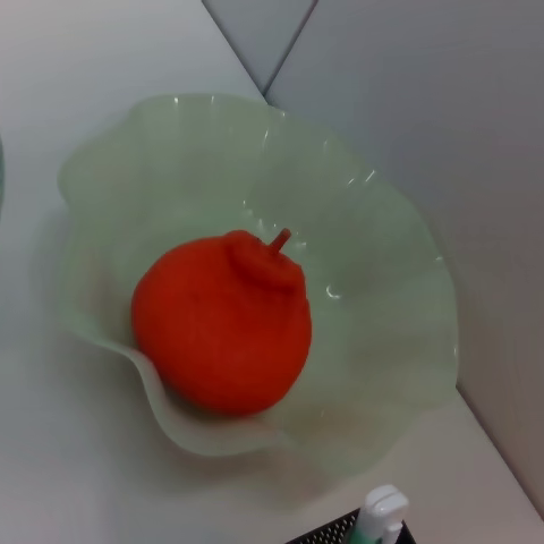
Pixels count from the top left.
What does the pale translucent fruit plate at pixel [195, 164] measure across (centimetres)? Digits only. 20.2
